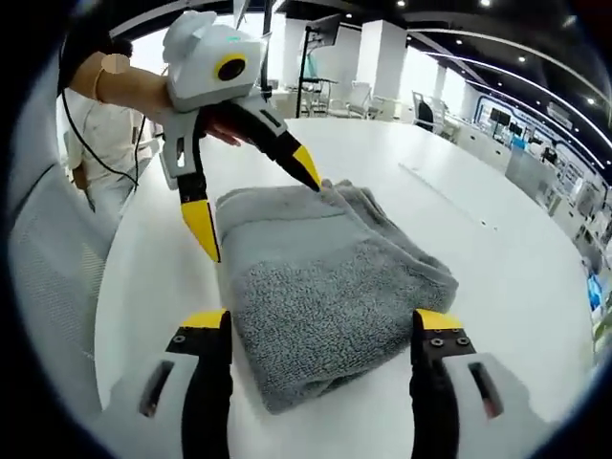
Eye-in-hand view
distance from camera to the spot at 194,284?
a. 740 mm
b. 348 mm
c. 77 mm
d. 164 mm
d
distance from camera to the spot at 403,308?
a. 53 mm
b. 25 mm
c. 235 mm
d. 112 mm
d
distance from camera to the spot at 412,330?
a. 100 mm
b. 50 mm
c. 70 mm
a
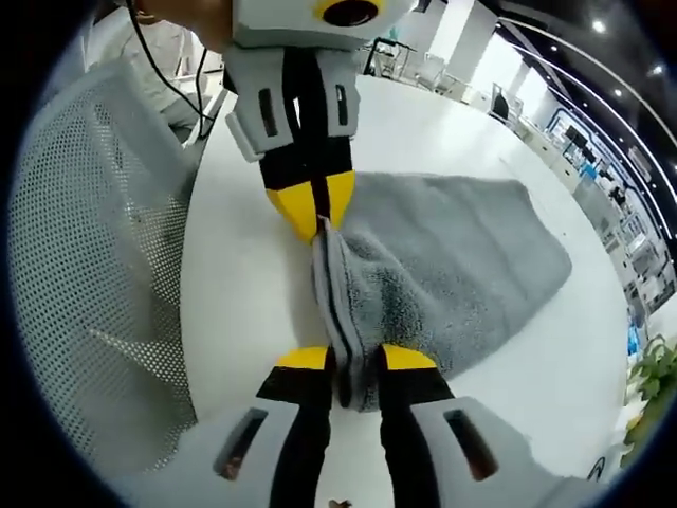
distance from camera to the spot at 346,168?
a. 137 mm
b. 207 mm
a
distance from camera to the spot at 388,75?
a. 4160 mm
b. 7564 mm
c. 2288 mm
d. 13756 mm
c
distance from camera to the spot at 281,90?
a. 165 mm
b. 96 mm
b
